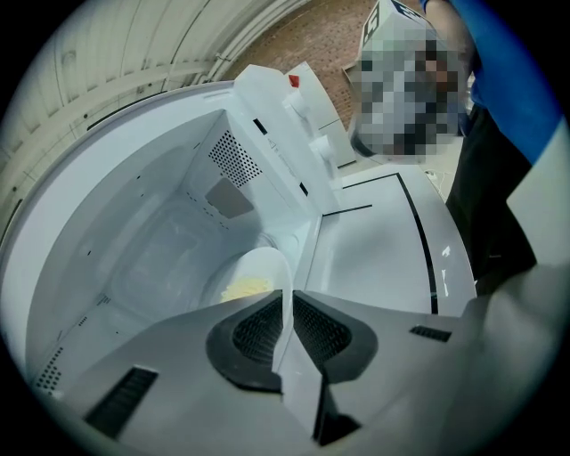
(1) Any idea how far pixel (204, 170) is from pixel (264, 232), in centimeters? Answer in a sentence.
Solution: The distance is about 15 centimeters.
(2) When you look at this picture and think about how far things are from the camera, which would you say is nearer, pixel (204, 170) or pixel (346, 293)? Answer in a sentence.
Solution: Pixel (346, 293) is nearer.
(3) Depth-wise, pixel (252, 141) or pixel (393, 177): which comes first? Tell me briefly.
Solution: Closer: pixel (252, 141)
